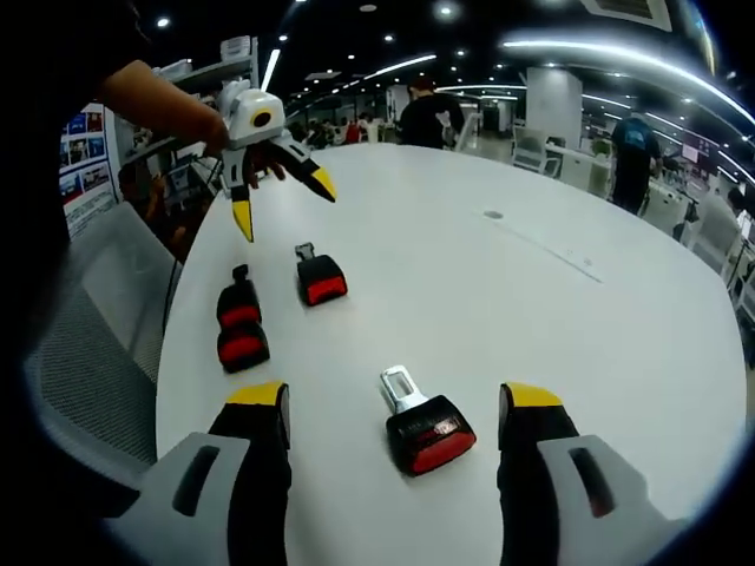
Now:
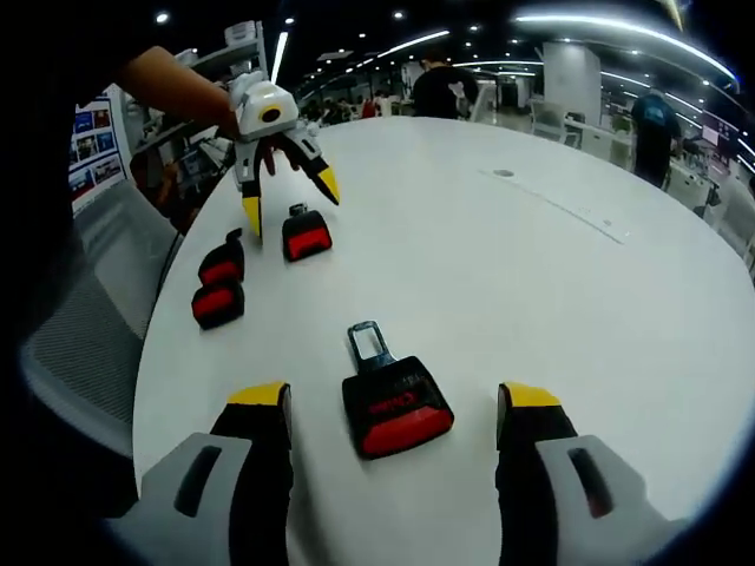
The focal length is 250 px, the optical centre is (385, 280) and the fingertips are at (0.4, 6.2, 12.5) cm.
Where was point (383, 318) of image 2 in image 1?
[406, 362]
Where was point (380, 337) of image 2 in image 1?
[409, 380]
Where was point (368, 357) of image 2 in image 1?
[402, 399]
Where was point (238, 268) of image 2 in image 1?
[256, 311]
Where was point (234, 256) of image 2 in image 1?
[249, 299]
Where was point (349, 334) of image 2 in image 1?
[382, 379]
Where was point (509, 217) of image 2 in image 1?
[500, 261]
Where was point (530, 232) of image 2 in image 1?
[519, 276]
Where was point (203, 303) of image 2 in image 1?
[229, 350]
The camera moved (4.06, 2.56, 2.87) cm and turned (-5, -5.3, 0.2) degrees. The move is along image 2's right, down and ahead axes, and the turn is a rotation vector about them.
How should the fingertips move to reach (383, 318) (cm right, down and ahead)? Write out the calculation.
Same point in image 1: (406, 362)
Lens distortion: small
Corrected for the turn = (406, 362) rotated by (5, 5.3, -0.2) degrees = (429, 339)
Disparity in x = 429 - 383 = 46 px
Pixels from centre = 429 - 385 = 44 px
Depth = (focal length * move right - pixels from centre * move ahead) / disparity = (250 * 4.06 - 44 * 2.87) / 46 = (1015 - 126.28) / 46 = 888.72 / 46 = 19.3 cm
Right of the camera = (x - centre x) * depth / focal length = (383 - 385) * 19.3 / 250 = -0.2 cm
Down from the camera = (y - centre y) * depth / focal length = (318 - 280) * 19.3 / 250 = 2.9 cm
From the fingertips = (right, down, depth) - fingertips = (-0.2, 2.9, 19.3) - (0.4, 6.2, 12.5) = (-0.6, -3.3, 6.8) cm
Between the fingers? no
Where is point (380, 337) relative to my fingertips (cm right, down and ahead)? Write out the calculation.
Same point in image 1: (409, 380)
Lens distortion: small
Corrected for the turn = (409, 380) rotated by (5, 5.3, -0.2) degrees = (432, 356)
Disparity in x = 432 - 380 = 52 px
Pixels from centre = 432 - 385 = 47 px
Depth = (focal length * move right - pixels from centre * move ahead) / disparity = (250 * 4.06 - 47 * 2.87) / 52 = (1015 - 134.89) / 52 = 880.11 / 52 = 16.9 cm
Right of the camera = (x - centre x) * depth / focal length = (380 - 385) * 16.9 / 250 = -0.3 cm
Down from the camera = (y - centre y) * depth / focal length = (337 - 280) * 16.9 / 250 = 3.9 cm
From the fingertips = (right, down, depth) - fingertips = (-0.3, 3.9, 16.9) - (0.4, 6.2, 12.5) = (-0.7, -2.3, 4.4) cm
Between the fingers? no
